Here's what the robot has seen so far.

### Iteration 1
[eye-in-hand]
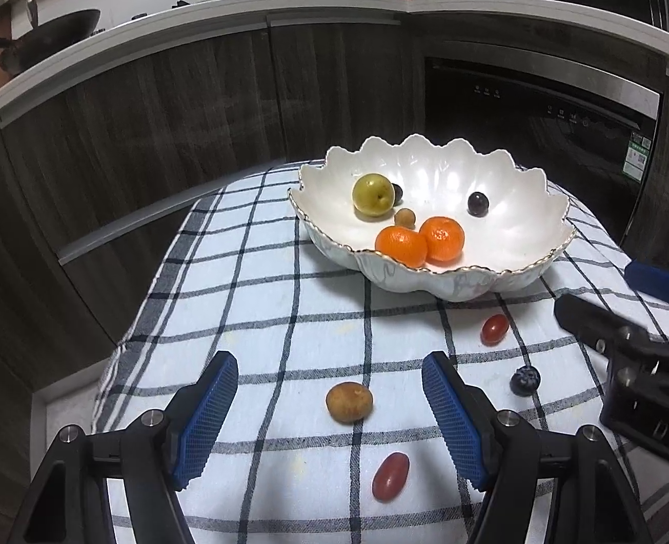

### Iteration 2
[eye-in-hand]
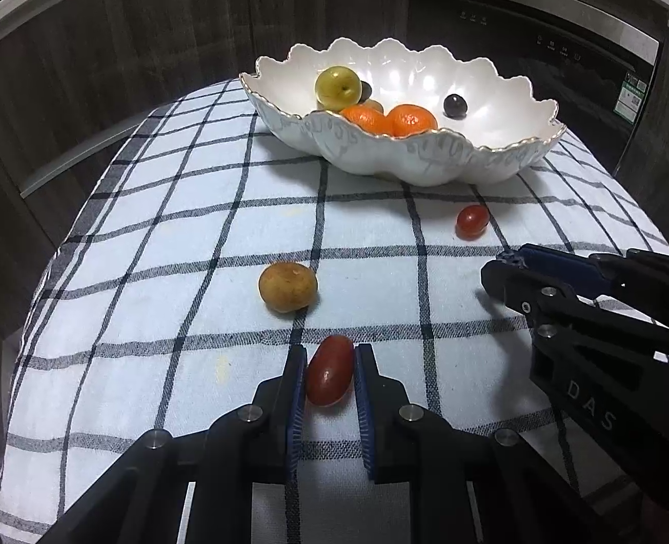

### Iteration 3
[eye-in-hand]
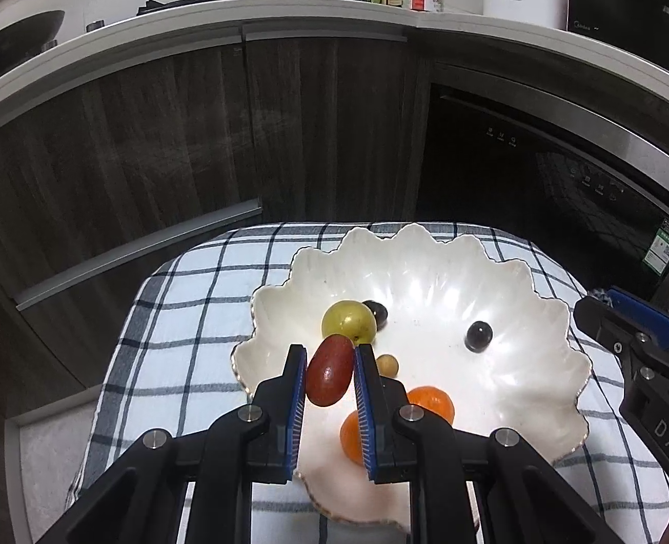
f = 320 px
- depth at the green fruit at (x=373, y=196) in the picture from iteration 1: 33.1 cm
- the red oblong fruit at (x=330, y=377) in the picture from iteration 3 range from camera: 10.7 cm
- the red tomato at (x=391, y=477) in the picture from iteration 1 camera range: 14.1 cm
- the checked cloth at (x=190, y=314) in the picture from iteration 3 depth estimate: 31.6 cm
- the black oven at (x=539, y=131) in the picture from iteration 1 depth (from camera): 51.0 cm
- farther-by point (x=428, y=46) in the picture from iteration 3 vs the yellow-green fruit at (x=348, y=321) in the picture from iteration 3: 28.9 cm
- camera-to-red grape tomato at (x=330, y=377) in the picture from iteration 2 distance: 10.7 cm
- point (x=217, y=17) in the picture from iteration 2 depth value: 43.7 cm
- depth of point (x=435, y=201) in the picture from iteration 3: 74.4 cm
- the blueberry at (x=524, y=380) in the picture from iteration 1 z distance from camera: 17.6 cm
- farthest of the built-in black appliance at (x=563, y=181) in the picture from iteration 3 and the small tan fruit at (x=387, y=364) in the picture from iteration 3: the built-in black appliance
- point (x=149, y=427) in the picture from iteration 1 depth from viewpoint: 6.6 cm
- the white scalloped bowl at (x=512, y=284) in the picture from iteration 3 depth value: 28.2 cm
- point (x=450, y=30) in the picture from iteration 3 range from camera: 45.6 cm
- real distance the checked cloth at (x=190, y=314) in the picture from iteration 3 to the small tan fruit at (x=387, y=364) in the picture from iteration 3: 21.3 cm
